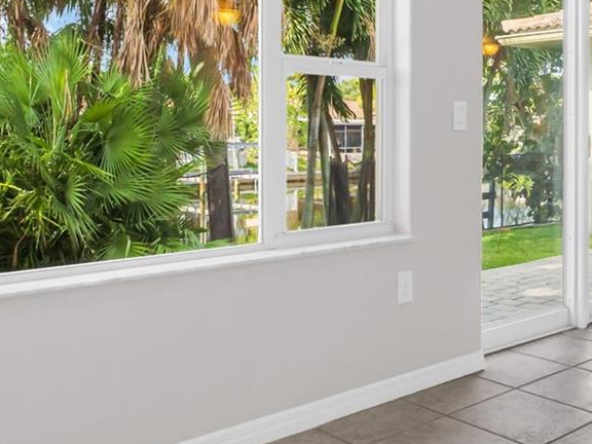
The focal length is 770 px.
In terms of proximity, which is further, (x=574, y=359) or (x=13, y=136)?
(x=574, y=359)

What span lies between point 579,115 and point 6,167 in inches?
116

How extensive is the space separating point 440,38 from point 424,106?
1.05ft

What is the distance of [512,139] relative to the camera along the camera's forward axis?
13.0 feet

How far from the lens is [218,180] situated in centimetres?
299

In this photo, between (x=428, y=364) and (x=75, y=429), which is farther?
(x=428, y=364)

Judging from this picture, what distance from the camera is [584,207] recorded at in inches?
164

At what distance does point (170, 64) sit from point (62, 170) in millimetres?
528

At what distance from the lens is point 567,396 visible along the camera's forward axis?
3239mm

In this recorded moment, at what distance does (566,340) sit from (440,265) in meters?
1.13

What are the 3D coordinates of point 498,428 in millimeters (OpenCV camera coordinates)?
(792, 794, 2942)

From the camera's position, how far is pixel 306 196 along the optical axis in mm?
3168

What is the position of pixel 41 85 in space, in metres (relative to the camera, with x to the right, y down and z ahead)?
(-0.80, -0.45, 2.63)

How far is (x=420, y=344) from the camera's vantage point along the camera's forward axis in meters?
3.42

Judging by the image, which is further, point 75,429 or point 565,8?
point 565,8

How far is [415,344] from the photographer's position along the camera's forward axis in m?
3.40

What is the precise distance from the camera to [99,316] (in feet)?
8.47

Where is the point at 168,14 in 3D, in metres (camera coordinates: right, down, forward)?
(-0.45, -0.76, 2.85)

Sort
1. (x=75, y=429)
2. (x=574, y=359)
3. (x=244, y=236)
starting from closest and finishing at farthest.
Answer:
(x=75, y=429) → (x=244, y=236) → (x=574, y=359)

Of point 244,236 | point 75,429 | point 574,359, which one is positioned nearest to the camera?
point 75,429

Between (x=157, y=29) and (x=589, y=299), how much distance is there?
9.72 feet

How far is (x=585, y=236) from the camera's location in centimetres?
421

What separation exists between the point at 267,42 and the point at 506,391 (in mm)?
1815
